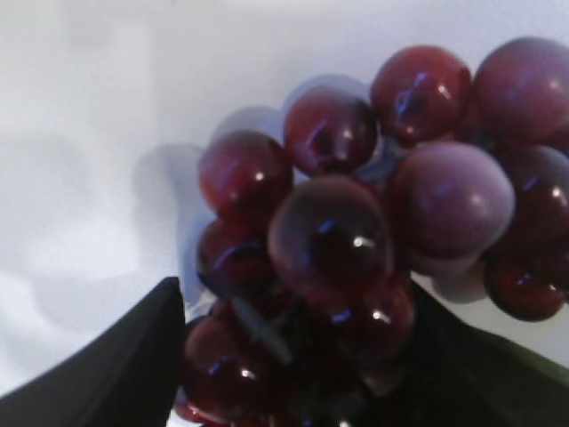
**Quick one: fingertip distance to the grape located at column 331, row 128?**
about 51 mm

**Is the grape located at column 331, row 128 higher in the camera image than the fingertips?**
yes

